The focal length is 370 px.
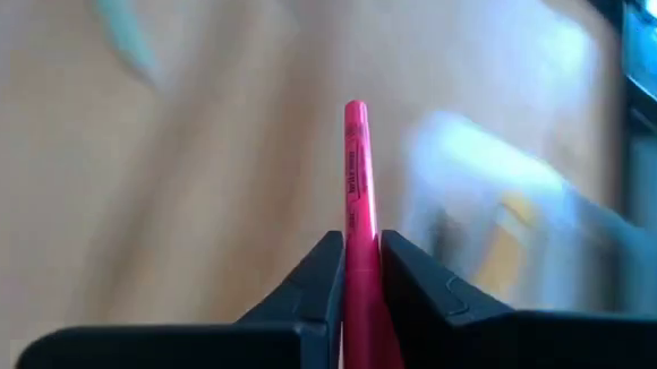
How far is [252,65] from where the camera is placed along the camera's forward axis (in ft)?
0.684

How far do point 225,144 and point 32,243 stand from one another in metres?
0.095

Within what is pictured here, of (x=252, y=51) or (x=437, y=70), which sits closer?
(x=252, y=51)

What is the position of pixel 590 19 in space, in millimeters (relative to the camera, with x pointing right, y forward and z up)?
(285, 399, 180)

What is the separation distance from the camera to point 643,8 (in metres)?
0.426

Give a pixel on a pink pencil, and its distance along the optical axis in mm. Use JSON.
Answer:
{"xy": [356, 204], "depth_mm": 106}

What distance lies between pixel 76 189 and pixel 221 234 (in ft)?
0.224

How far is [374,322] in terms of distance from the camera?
8.2 cm

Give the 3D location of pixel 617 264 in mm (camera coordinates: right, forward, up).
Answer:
(274, 350, -76)

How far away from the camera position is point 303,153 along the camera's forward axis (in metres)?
0.216

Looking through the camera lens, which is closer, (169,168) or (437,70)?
(169,168)

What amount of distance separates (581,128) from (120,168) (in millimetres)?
395

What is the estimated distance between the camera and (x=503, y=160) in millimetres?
297

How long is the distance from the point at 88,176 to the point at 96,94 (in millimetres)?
39

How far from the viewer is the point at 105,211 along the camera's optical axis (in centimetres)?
16.6

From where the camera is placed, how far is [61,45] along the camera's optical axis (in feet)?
0.545

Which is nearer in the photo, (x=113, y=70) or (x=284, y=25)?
(x=113, y=70)

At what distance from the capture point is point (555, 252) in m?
0.309
